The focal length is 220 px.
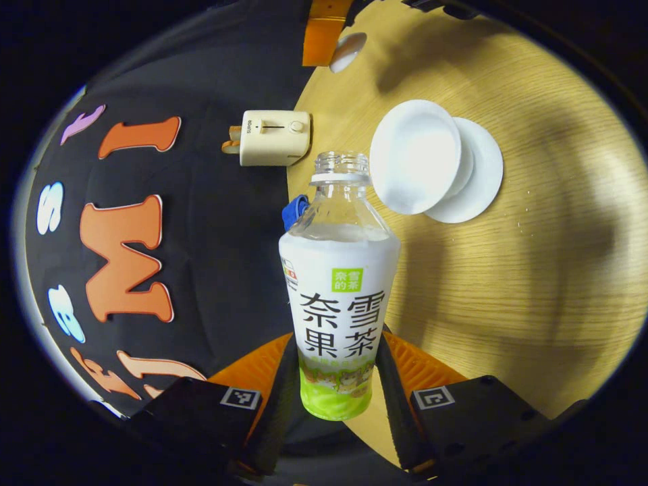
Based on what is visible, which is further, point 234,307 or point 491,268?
point 234,307

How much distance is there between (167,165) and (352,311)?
0.51 m

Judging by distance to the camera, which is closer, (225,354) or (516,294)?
(516,294)

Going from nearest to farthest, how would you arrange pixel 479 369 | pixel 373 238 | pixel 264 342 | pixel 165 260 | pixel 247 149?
pixel 373 238
pixel 479 369
pixel 247 149
pixel 165 260
pixel 264 342

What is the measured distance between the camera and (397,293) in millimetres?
190

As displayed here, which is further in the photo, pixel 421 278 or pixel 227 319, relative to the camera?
pixel 227 319

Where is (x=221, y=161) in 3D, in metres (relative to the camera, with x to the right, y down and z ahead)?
(-0.231, -0.207, 0.414)

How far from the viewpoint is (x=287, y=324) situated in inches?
17.28

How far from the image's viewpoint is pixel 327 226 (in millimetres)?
83

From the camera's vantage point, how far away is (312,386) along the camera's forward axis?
0.319 ft

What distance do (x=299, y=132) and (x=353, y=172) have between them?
280mm

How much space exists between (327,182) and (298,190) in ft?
1.16

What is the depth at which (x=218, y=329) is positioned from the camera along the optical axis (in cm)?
37.0

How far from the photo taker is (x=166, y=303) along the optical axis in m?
0.33

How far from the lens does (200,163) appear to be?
1.285 ft

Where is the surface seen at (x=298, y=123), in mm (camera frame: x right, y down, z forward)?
(-44, -216, 295)

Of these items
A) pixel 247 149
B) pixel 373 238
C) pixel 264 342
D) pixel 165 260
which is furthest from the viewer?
pixel 264 342

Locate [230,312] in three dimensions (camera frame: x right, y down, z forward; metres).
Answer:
(-0.190, 0.156, 0.386)

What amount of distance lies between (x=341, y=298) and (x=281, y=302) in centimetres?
39.1

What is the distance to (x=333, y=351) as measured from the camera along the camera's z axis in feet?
0.28

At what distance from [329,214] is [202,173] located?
0.43m

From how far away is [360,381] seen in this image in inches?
3.69

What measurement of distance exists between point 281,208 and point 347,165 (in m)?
0.39
